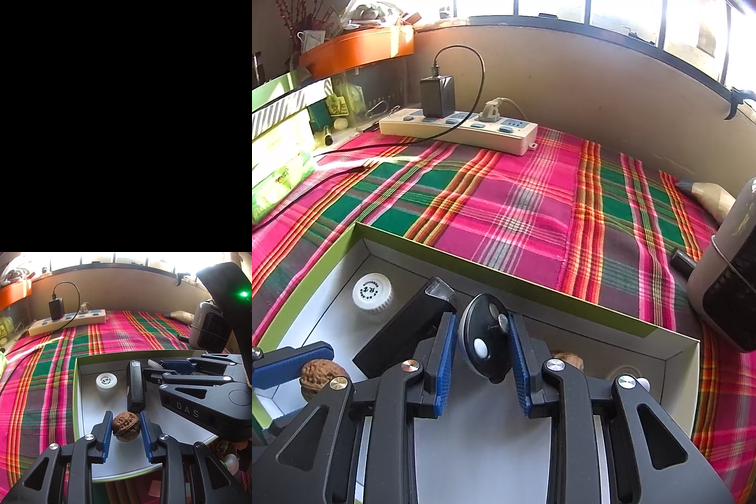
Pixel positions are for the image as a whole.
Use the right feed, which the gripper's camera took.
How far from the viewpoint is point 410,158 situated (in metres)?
0.271

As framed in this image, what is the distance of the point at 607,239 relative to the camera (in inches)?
7.88

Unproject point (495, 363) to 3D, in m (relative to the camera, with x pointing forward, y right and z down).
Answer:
(0.103, -0.003, 0.052)

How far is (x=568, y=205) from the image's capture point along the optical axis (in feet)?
0.748

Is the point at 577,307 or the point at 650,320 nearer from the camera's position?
the point at 577,307

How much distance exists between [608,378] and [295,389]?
19.9 centimetres

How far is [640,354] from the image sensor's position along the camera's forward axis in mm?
130

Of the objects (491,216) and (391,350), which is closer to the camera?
(391,350)

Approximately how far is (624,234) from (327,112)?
62.6 cm

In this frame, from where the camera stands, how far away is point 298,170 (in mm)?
217

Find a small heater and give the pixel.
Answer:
(749,267)

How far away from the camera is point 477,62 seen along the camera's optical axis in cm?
37.4

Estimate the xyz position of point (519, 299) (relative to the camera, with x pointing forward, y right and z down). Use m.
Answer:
(0.133, 0.009, 0.027)

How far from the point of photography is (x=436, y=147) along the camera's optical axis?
294mm

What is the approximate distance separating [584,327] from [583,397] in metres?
0.072

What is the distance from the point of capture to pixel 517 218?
0.207 meters

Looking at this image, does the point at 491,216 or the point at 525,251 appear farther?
the point at 491,216

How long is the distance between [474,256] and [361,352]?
10.3cm
